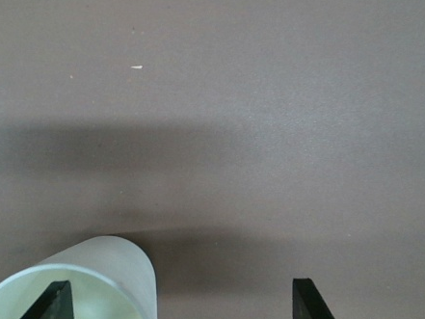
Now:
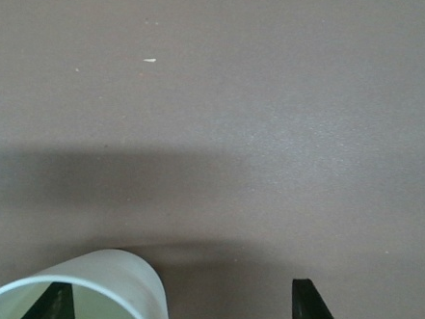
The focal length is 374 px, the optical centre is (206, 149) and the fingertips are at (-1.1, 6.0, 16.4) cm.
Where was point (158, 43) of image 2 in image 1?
[144, 51]
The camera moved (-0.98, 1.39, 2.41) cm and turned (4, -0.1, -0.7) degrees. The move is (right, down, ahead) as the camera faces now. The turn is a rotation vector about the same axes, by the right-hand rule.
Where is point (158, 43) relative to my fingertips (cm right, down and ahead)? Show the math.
Match in image 1: (144, 51)
Lens distortion: small
Without the rotation = (144, 51) rotated by (-4, 0.1, 0.7) degrees = (147, 78)
Shift in y = 78 - 43 = 35 px
Pixels from centre = 78 - 149 = -71 px
Depth = (focal length * move down - pixels from centre * move ahead) / shift = (374 * 1.39 - (-71) * 2.41) / 35 = (519.86 - (-171.11)) / 35 = 690.97 / 35 = 19.7 cm
Right of the camera = (x - centre x) * depth / focal length = (158 - 206) * 19.7 / 374 = -2.5 cm
Down from the camera = (y - centre y) * depth / focal length = (43 - 149) * 19.7 / 374 = -5.6 cm
From the fingertips = (right, down, depth) - fingertips = (-2.5, -5.6, 19.7) - (-1.1, 6.0, 16.4) = (-1.4, -11.6, 3.3) cm
Between the fingers? no
